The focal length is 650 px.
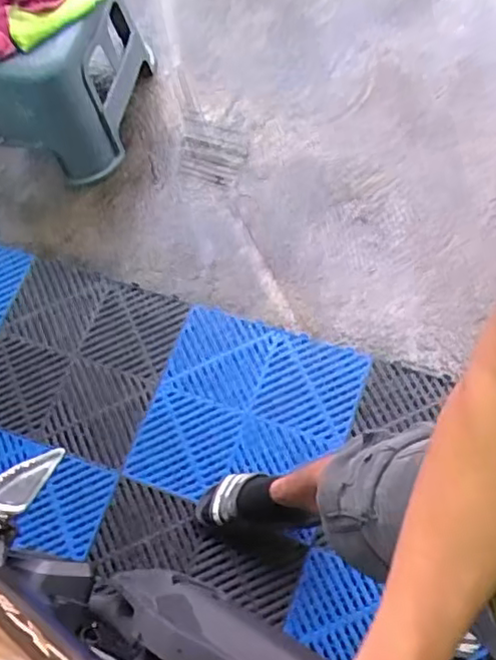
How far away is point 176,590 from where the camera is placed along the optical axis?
854 mm

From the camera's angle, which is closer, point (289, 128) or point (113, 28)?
point (113, 28)

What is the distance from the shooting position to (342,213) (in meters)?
1.499

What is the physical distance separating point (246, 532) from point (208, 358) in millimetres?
369

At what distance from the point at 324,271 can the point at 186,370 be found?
1.249 feet

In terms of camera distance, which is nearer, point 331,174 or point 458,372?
point 458,372

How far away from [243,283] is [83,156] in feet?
1.532

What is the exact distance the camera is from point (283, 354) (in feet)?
4.521

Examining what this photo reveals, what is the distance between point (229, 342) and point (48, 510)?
505 mm

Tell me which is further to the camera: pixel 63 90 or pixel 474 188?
pixel 474 188

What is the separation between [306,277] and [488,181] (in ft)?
1.591

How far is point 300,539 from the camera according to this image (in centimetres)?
121.2

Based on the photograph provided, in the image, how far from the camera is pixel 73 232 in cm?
146.3

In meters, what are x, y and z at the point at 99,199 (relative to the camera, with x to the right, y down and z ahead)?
(-0.342, -0.299, 1.500)

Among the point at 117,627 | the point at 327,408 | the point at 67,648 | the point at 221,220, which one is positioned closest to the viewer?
the point at 67,648

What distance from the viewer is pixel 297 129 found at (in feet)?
5.219

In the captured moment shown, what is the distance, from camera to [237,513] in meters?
1.165

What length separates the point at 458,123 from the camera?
1643 millimetres

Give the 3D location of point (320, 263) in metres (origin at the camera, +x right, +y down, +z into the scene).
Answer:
(0.161, -0.147, 1.470)

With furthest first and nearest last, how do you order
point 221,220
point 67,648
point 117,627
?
point 221,220 → point 117,627 → point 67,648

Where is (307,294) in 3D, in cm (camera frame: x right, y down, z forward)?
(13.0, -7.6, 144.3)

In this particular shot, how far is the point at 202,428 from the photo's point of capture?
131.8 centimetres

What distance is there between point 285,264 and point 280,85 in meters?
0.524
